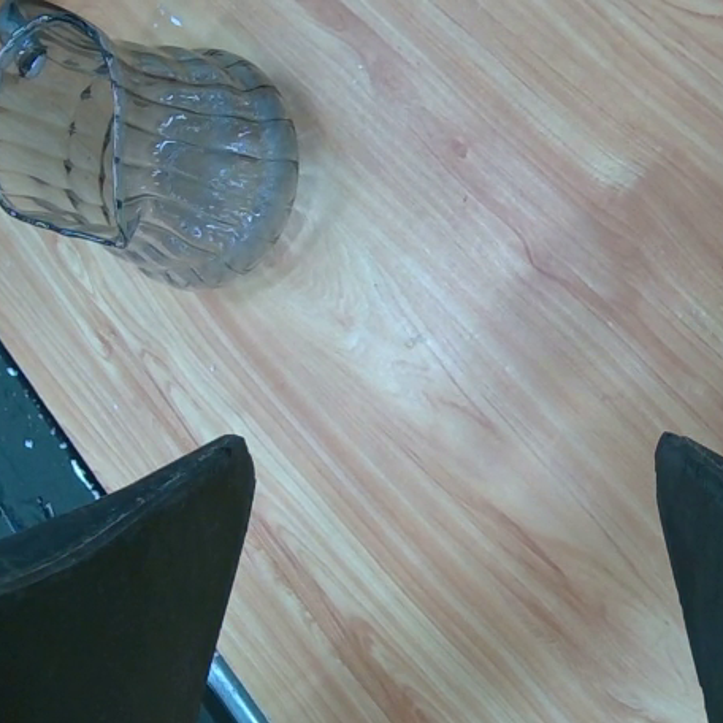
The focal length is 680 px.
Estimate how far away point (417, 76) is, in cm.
29.2
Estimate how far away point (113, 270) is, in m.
0.36
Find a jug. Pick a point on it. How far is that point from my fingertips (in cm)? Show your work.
Where the fingertips would meet: pixel (427, 459), depth ≈ 14.9 cm
Jug: pixel (137, 141), depth ≈ 24.9 cm
Forward = object depth - fingertip depth = 24.9 - 14.9 = 10.0 cm
Right of the fingertips ≈ -11.1 cm
Down from the fingertips ≈ -10.4 cm
Distance = sqrt(forward^2 + right^2 + down^2) = sqrt(10.0^2 + (-11.1)^2 + (-10.4)^2) = 18.2 cm
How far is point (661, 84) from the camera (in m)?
0.25
